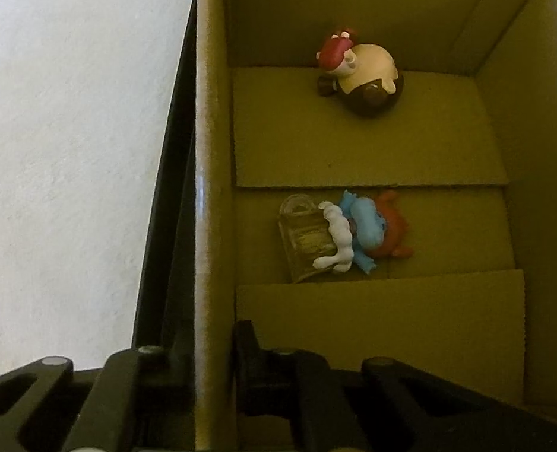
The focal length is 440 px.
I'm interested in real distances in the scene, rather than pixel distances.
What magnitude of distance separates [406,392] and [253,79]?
0.513ft

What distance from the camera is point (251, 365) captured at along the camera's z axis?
99mm

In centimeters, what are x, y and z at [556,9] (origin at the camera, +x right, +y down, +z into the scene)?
(11.9, -8.7, 14.1)

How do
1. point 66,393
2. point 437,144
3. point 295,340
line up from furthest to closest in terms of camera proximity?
point 437,144 > point 295,340 > point 66,393

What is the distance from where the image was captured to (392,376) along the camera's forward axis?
0.088 metres

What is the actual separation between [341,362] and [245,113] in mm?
112

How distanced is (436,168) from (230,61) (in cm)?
10.5

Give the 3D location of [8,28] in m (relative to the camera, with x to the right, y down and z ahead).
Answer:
(-0.162, -0.124, 0.217)

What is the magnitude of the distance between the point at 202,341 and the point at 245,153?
4.26 inches

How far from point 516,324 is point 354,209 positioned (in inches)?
3.67

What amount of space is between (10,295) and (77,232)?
1.75 inches

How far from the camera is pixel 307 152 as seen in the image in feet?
0.618

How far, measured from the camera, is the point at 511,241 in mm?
190

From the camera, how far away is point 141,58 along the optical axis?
8.30 inches

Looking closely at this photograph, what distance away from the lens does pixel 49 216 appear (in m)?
0.187

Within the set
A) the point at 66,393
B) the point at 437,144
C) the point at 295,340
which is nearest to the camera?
the point at 66,393

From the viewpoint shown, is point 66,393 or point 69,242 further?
point 69,242

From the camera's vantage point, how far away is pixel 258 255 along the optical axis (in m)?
0.177

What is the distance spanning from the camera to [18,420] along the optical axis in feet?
0.197

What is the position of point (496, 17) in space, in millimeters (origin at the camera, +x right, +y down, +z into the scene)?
(103, -94, 170)

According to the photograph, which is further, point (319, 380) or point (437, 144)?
point (437, 144)

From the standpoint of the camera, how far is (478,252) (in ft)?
0.614

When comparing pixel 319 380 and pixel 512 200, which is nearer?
pixel 319 380
